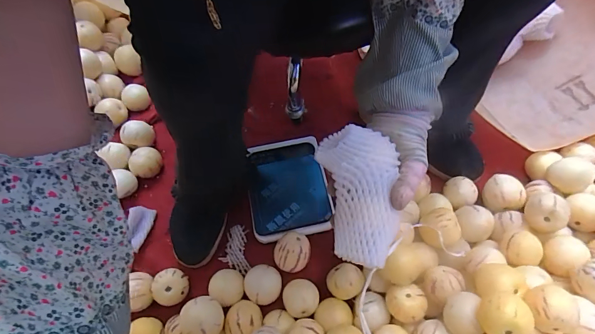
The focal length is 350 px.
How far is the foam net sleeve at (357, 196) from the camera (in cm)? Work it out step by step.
Endpoints: (351, 123), (380, 268)
Actual size ≈ 14.5 cm
Size in the image = √((380 - 351)² + (268 - 123)²) = 148 px
Depth = focal length × actual size / size in the image = 350 × 14.5 / 148 = 34.3 cm
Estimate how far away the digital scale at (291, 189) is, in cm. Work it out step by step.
Endpoints: (285, 140), (303, 234)
Actual size ≈ 15.8 cm
Size in the image = √((303 - 285)² + (234 - 140)²) = 96 px
Depth = focal length × actual size / size in the image = 350 × 15.8 / 96 = 57.6 cm
